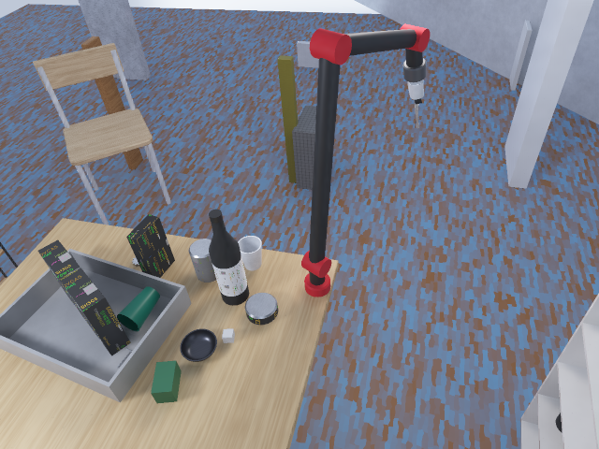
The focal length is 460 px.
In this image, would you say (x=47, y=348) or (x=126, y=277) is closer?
(x=47, y=348)

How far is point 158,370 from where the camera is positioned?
1049mm

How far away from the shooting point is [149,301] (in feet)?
3.91

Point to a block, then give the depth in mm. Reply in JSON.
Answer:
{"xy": [166, 382], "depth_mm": 1027}

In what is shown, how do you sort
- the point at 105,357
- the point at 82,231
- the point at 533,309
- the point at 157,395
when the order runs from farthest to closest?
the point at 533,309 → the point at 82,231 → the point at 105,357 → the point at 157,395

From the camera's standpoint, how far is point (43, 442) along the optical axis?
995mm

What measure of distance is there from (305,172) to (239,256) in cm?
164.7

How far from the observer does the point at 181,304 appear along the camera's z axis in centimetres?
119.8

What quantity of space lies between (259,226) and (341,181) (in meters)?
0.62

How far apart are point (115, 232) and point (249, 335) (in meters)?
0.62

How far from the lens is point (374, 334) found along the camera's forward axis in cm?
204.2

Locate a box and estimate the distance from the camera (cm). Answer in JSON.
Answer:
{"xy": [151, 246], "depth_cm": 124.6}

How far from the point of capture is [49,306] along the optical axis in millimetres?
1266

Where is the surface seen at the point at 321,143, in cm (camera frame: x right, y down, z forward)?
(4.6, -17.0, 95.9)

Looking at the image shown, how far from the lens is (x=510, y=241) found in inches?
94.39

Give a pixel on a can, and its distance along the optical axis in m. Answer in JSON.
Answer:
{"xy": [202, 260], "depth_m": 1.229}

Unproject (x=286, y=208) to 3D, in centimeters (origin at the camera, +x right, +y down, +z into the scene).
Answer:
(-7.5, -9.7, 270.2)

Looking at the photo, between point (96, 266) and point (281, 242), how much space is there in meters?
1.28

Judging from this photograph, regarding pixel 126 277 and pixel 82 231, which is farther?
pixel 82 231

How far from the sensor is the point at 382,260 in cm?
235.7
